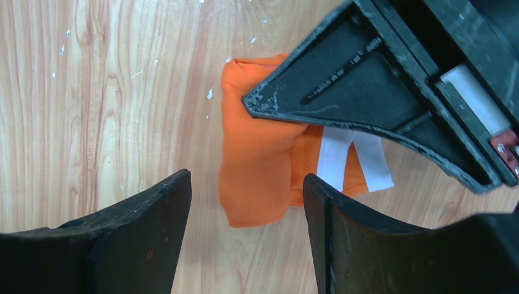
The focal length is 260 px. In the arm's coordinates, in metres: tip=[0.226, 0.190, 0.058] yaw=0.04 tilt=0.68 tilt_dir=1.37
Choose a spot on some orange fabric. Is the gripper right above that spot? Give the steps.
Orange fabric: pixel (271, 147)
Going straight down, the gripper lands at: (243, 171)
Gap right in the picture ≈ 0.016 m
Gap up in the picture ≈ 0.015 m
Picture right, in the arm's axes = (cos(yaw), sin(yaw)) = (cos(0.04), sin(0.04)) = (0.999, 0.040)
Picture up, in the arm's axes = (-sin(yaw), cos(yaw)) = (-0.040, 0.999)
Move = gap right × picture right + gap up × picture up = 0.016 × (0.999, 0.040) + 0.015 × (-0.040, 0.999) = (0.015, 0.016) m
Goal = tip + move = (0.226, 0.190) + (0.015, 0.016) = (0.241, 0.206) m
Length of the move = √(0.015² + 0.016²) = 0.022 m
Lined up (within 0.02 m)? 0.022 ≥ 0.02, so no
